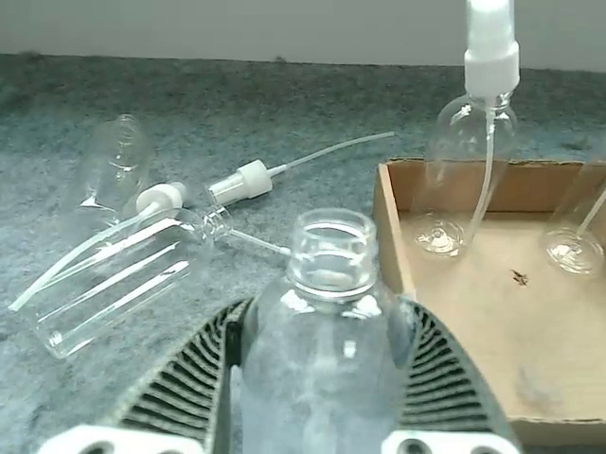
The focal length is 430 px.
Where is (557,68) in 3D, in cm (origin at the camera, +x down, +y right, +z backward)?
(-16.9, 25.8, -45.4)

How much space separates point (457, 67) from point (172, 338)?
38.8cm

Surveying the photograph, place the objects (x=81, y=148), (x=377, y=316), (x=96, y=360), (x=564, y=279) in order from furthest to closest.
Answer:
1. (x=81, y=148)
2. (x=564, y=279)
3. (x=96, y=360)
4. (x=377, y=316)

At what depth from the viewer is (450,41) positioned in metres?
0.432

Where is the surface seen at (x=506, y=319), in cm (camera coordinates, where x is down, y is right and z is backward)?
(5.2, 10.9, -24.2)

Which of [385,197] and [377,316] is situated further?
[385,197]

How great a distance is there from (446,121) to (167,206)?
0.167 metres

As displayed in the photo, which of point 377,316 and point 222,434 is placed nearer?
point 222,434

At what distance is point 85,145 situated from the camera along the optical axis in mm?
338

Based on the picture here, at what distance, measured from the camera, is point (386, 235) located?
0.246 meters

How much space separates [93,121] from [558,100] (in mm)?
425

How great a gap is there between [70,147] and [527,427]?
352mm

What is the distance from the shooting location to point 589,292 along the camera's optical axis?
0.256 m

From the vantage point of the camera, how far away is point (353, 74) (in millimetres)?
431

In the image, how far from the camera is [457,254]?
0.272m

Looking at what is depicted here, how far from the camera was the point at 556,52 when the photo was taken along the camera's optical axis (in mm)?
441

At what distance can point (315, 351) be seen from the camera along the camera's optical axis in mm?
106
